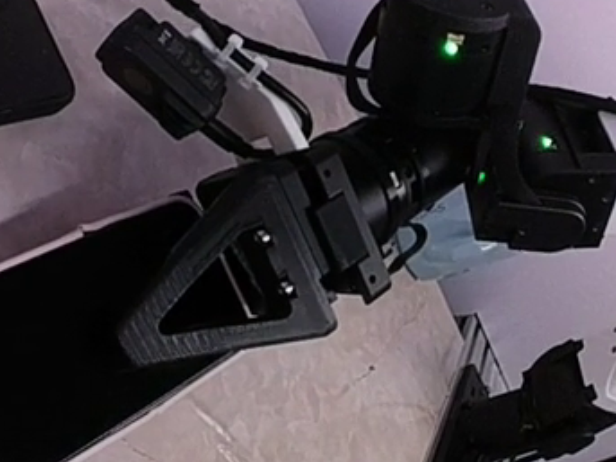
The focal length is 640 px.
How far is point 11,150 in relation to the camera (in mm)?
257

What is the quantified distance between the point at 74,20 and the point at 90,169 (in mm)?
96

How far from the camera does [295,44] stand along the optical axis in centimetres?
60.2

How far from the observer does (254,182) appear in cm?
24.1

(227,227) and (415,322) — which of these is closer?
(227,227)

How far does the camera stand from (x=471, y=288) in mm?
769

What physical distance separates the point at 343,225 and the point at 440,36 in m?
0.089

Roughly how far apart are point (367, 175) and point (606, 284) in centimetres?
55.2

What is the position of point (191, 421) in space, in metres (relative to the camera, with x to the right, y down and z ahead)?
(-0.056, 0.091, 0.291)

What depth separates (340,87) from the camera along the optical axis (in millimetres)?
663

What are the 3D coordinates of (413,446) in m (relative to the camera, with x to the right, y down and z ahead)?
(0.086, 0.174, 0.490)

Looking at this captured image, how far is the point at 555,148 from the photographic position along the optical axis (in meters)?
0.290

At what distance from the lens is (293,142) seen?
259mm

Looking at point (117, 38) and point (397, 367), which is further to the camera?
point (397, 367)

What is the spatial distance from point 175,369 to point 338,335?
8.07 inches

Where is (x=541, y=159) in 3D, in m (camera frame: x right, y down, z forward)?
(0.111, -0.034, 0.287)

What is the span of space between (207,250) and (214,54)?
7.9cm

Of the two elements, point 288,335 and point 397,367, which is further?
point 397,367

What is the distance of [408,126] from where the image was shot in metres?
0.291

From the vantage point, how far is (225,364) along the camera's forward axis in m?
0.329

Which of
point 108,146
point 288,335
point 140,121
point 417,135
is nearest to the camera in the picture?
point 288,335

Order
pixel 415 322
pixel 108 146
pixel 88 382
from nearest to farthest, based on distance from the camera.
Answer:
1. pixel 88 382
2. pixel 108 146
3. pixel 415 322

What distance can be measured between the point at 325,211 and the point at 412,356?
1.151 ft
